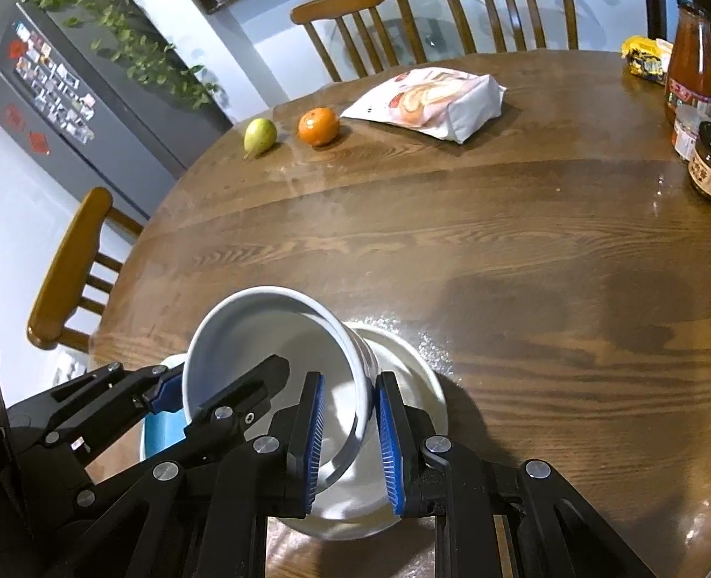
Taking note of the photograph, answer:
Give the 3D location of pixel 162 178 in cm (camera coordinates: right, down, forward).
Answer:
(-81.7, -47.5, 119.0)

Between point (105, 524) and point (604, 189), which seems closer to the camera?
point (105, 524)

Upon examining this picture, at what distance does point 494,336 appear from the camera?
0.234m

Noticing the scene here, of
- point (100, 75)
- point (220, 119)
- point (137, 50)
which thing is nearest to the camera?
point (100, 75)

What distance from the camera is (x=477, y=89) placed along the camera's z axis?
306 millimetres

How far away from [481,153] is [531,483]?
35.3 cm

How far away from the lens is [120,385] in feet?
0.384

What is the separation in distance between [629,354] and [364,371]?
0.698ft

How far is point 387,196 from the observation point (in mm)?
354

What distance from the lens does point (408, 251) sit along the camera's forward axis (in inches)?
12.04

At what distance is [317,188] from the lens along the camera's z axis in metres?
0.411

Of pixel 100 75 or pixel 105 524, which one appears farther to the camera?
pixel 100 75

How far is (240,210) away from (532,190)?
1.271 ft

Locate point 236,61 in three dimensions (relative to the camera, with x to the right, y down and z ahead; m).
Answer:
(-0.497, -0.975, 1.105)

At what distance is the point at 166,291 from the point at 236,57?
121.5 cm

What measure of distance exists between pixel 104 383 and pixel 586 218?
1.218ft

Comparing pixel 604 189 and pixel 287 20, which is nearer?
pixel 604 189

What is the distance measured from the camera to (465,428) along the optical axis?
21.0cm

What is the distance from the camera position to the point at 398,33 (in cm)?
103.7

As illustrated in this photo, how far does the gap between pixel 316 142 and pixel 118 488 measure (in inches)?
18.42

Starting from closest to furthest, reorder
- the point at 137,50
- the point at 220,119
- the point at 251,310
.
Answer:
the point at 251,310 → the point at 137,50 → the point at 220,119

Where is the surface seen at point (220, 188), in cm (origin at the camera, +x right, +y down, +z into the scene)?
(-23.7, -17.9, 53.2)

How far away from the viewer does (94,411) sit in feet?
0.320
